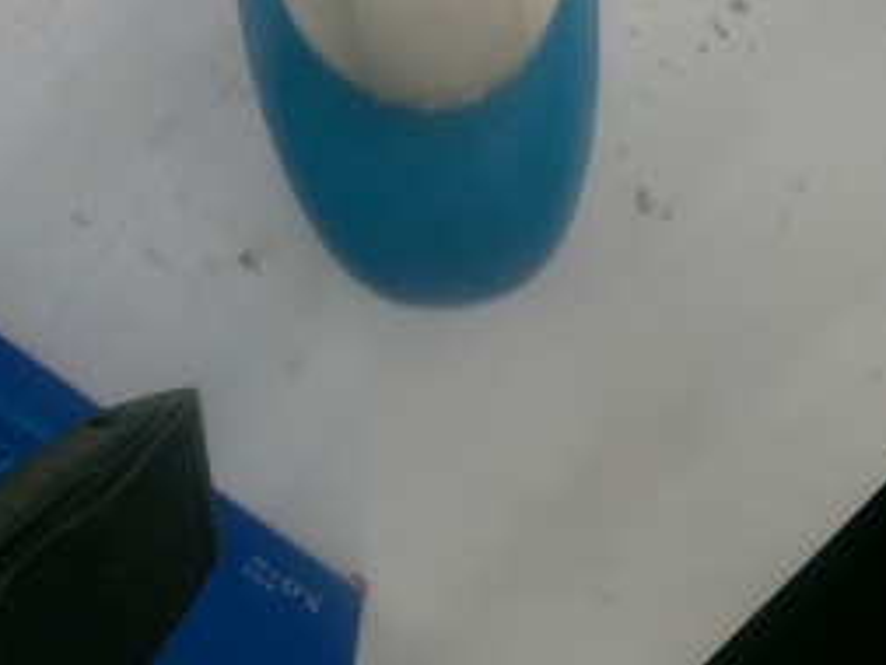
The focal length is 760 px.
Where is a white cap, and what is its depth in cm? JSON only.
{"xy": [425, 15], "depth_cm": 8.2}
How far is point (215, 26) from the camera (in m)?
0.251
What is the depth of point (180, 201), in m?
0.263
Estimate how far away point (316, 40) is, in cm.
8.5
